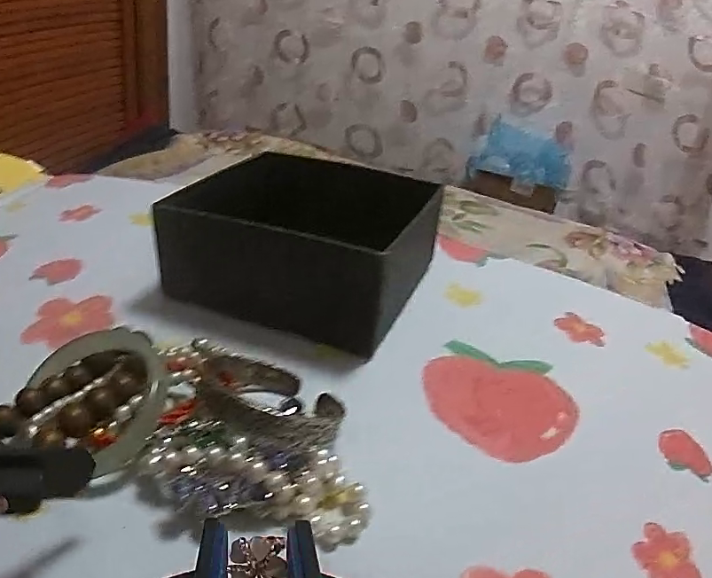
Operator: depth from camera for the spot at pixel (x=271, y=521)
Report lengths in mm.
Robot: Somewhere near 175 mm.
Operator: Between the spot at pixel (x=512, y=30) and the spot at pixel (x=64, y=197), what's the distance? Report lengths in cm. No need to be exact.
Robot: Just about 188 cm.
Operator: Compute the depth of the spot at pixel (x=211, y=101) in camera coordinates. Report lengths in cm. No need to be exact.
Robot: Around 231 cm.
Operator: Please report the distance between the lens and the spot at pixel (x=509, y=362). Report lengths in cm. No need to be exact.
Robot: Around 28 cm.
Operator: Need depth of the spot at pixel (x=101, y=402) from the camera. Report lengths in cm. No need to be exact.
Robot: 19 cm or so.
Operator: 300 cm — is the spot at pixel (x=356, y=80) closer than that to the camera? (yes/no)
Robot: Yes.
